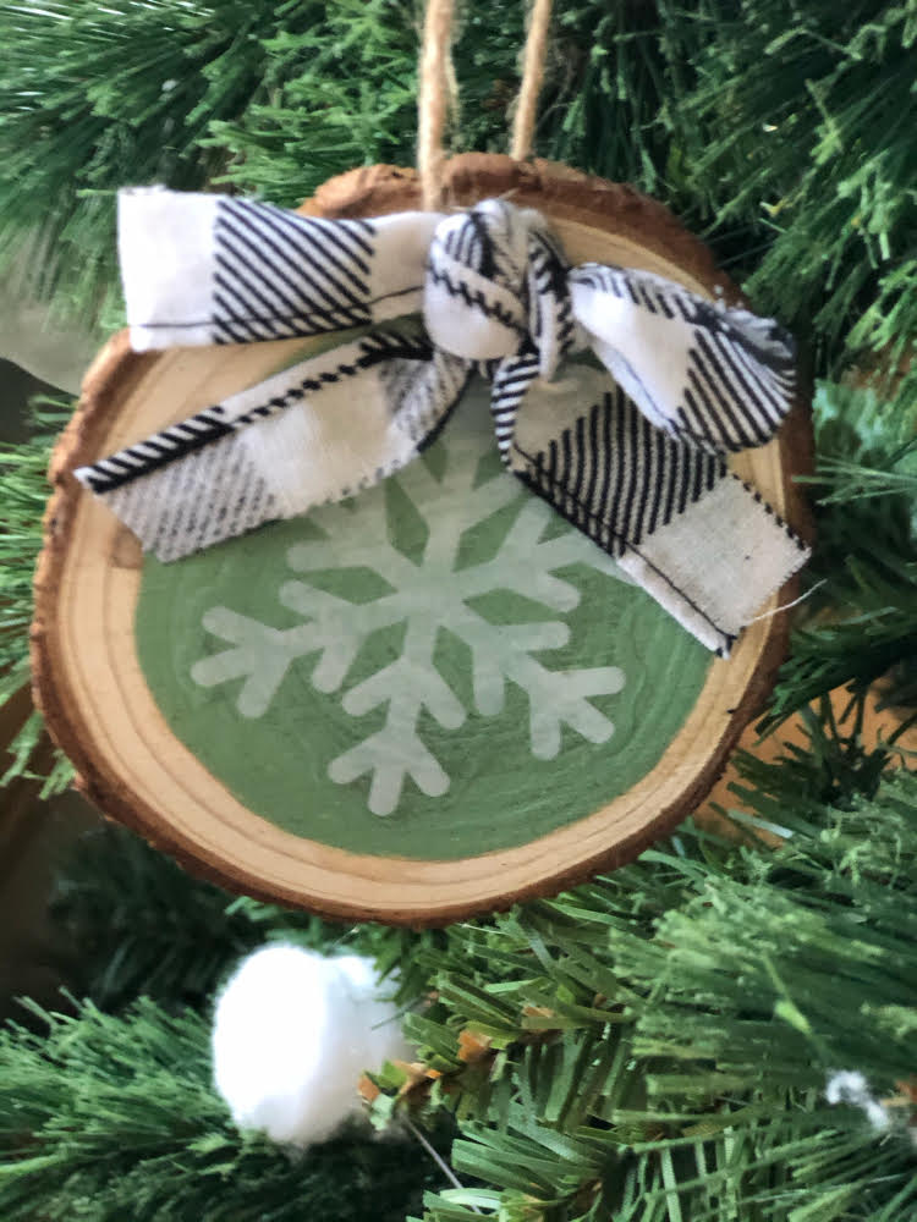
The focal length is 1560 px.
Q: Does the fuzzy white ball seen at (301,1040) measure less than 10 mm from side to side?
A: No.
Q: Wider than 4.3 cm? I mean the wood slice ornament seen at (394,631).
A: Yes.
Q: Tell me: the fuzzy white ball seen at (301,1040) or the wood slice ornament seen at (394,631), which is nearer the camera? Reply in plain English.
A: From the camera's viewpoint, the closer of the fuzzy white ball seen at (301,1040) and the wood slice ornament seen at (394,631) is the wood slice ornament.
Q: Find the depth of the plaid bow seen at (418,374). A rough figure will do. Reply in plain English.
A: The plaid bow seen at (418,374) is at a depth of 16 cm.
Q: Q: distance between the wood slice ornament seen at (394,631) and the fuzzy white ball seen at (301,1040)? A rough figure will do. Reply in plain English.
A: The straight-line distance between the wood slice ornament seen at (394,631) and the fuzzy white ball seen at (301,1040) is 7 cm.
